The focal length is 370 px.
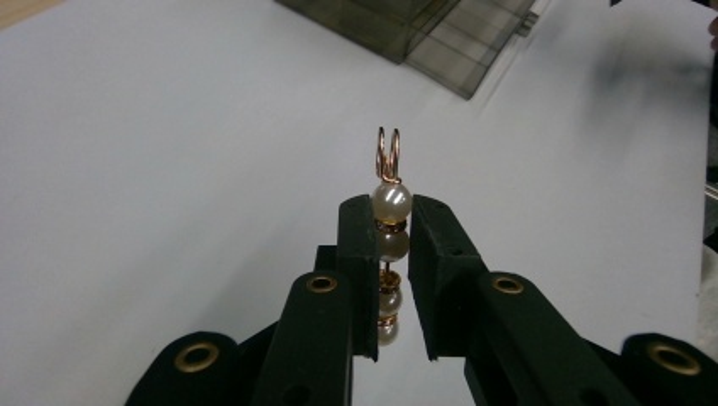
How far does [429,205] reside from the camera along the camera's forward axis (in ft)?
0.32

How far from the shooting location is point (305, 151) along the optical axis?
0.814 feet

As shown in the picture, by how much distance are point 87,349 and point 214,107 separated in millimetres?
163

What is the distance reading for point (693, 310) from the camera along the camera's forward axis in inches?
8.94

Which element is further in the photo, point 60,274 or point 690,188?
point 690,188

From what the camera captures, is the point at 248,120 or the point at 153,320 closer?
the point at 153,320

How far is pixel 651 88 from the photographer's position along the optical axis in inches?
13.32

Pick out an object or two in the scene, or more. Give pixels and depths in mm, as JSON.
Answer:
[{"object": "pearl earring", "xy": [390, 222], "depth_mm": 100}]

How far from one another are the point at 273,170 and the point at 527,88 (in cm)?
22.8

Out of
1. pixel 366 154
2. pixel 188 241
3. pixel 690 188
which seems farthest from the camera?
pixel 690 188

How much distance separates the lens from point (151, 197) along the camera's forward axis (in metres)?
0.22

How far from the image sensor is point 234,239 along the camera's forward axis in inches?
8.28

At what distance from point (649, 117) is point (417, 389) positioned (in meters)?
0.31

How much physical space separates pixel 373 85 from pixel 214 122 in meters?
0.12

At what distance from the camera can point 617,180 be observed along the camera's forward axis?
0.27 meters

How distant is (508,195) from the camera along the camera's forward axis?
0.25 m

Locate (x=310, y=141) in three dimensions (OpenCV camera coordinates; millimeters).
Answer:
(-32, -42, 253)

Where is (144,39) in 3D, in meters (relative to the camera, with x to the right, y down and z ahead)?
(-0.164, -0.125, 0.280)
